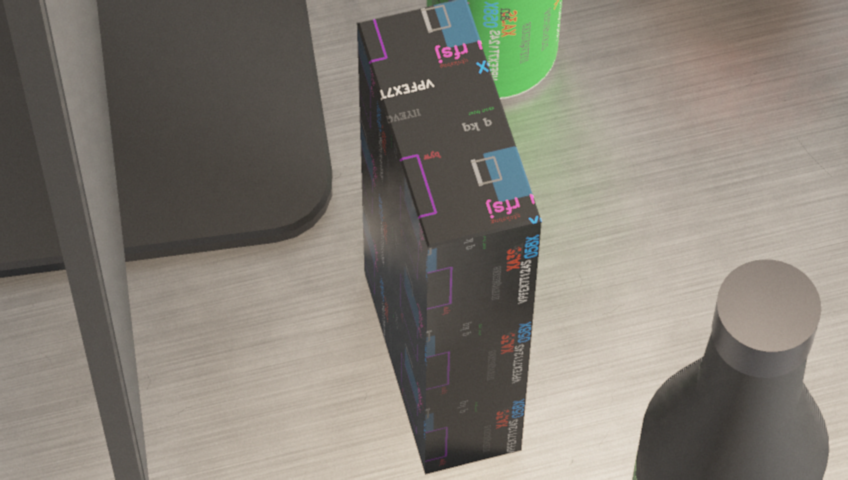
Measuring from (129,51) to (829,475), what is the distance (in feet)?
1.061

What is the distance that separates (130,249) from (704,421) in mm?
298

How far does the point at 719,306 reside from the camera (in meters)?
0.774

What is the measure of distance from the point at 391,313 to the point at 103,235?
0.222 metres

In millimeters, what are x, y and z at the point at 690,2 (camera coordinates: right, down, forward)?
(109, -97, 1103)

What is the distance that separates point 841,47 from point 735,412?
1.067ft

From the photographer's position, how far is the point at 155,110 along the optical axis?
41.94 inches

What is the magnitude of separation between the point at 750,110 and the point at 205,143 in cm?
21.8

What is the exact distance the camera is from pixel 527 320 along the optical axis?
911 mm

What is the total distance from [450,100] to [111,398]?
16.0 centimetres

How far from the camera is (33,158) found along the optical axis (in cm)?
105.4

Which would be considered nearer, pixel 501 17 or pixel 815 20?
pixel 501 17

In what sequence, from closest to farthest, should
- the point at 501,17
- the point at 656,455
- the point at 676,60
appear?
the point at 656,455 → the point at 501,17 → the point at 676,60

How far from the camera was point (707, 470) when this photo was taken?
2.719ft

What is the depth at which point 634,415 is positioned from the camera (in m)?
1.013

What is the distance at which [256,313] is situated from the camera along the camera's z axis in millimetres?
1033

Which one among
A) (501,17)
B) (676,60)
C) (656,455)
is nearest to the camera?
(656,455)

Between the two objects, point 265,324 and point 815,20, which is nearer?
point 265,324

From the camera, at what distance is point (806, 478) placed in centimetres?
84.0

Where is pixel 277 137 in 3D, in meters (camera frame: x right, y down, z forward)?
(-0.058, -0.040, 1.059)

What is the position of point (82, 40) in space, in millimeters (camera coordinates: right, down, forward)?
(-102, -60, 809)

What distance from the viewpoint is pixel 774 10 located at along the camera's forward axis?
110.2 centimetres

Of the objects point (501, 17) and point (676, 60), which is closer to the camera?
point (501, 17)
